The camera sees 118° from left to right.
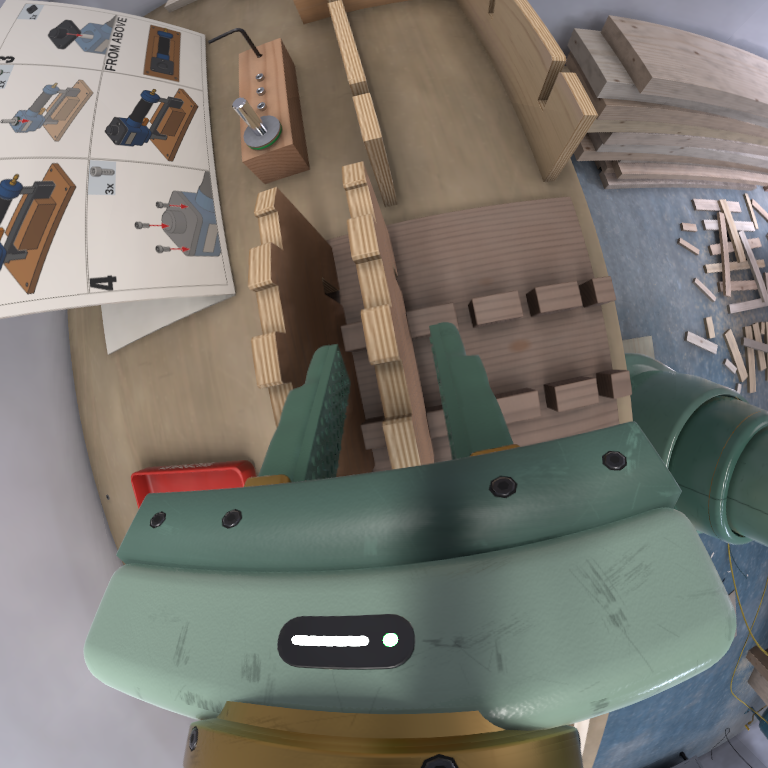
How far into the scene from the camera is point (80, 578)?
29.9 centimetres

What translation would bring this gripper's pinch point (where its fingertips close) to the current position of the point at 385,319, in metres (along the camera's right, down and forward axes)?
(-0.001, -0.014, -0.007)

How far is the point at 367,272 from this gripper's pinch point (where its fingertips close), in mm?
39

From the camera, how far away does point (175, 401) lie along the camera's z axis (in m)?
0.343

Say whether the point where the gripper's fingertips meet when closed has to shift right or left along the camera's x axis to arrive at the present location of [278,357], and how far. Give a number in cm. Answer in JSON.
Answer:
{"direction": "left", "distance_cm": 4.6}

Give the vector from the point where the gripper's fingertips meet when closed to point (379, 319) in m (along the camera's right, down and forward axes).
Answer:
(-0.003, -0.014, -0.006)

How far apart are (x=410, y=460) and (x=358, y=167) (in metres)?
0.149

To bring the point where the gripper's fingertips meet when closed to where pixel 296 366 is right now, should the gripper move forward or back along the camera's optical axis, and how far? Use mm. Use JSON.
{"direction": "forward", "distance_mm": 19}

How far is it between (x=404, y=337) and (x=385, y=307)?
6.1cm

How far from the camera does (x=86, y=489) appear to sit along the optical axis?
35.4 centimetres

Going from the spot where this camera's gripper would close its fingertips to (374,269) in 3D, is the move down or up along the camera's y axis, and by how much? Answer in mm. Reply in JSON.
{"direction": "up", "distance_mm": 39}

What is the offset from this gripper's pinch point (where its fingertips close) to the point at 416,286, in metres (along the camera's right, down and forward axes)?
(0.025, -0.068, 0.144)

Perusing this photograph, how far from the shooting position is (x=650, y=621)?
31 mm

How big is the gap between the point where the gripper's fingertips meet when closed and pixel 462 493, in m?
0.099

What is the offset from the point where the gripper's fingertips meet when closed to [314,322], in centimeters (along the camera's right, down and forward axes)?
(-4.3, -2.4, 6.2)

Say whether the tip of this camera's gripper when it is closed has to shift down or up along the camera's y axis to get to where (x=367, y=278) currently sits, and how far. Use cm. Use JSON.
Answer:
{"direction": "up", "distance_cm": 3.5}

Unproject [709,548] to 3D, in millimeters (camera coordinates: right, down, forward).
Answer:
(1356, 685, 1015)

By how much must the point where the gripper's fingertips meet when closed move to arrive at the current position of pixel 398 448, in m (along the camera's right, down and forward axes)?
(0.004, 0.038, -0.005)

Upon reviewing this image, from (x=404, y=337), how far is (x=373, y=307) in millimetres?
61

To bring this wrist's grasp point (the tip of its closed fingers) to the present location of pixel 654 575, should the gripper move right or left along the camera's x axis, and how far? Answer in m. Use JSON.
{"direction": "right", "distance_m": 0.035}
